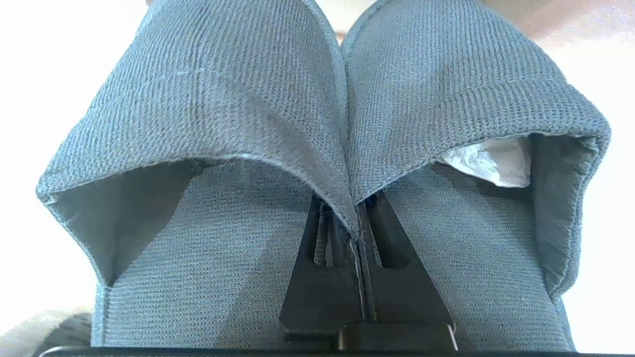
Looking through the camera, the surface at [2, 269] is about 21 in away.
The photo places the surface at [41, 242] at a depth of 20 in.
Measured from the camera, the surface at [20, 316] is 21 in away.
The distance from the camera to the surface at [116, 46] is 19 in.
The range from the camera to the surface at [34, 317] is 21 in.
